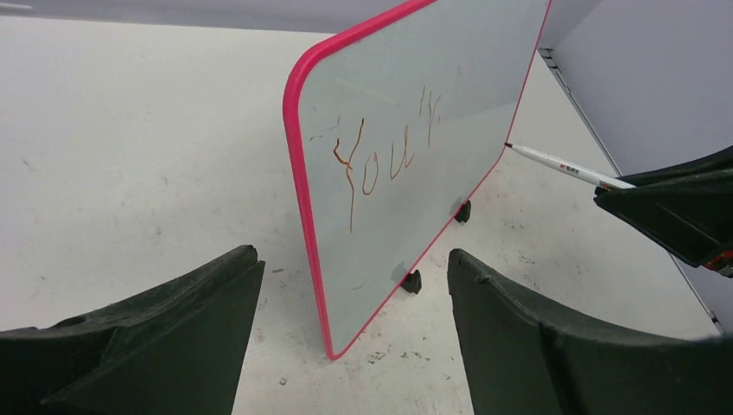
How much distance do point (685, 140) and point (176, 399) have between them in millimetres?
925

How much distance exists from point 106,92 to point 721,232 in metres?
0.581

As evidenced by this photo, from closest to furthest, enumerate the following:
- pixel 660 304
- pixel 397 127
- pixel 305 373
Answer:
pixel 397 127 → pixel 305 373 → pixel 660 304

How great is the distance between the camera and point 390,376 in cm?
40.0

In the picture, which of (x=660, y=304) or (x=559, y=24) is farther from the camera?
(x=559, y=24)

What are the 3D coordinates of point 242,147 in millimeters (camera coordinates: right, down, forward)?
(-146, -78, 449)

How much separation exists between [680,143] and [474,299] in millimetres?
853

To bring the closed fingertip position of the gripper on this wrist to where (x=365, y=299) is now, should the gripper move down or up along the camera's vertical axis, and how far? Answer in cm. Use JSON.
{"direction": "down", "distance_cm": 6.6}

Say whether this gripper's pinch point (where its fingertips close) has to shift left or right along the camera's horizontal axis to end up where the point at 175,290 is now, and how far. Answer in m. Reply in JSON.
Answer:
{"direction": "left", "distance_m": 0.043}

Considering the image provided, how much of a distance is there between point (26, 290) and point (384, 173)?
1.043ft

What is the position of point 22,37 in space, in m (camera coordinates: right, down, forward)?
(-0.372, -0.190, 0.404)

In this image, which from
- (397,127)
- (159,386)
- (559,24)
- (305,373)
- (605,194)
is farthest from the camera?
(559,24)

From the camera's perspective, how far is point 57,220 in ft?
1.126

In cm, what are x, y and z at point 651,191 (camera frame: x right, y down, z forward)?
(21.1, -1.5, 27.2)

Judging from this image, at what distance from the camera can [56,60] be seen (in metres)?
0.407

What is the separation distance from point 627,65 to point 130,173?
919 millimetres

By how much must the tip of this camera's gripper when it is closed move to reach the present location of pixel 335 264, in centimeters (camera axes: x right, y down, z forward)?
(-1.5, 2.1, 12.2)

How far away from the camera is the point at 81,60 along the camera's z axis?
41.8 centimetres

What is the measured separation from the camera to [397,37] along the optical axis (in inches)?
8.01

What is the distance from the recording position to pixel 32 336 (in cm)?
5.1

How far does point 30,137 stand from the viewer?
36.5 centimetres

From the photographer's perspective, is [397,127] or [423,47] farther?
[397,127]

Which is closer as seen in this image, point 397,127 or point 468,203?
point 397,127

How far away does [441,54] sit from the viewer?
0.850ft

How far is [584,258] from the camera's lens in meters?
0.602

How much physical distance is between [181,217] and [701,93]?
2.911ft

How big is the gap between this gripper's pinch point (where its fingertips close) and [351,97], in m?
0.091
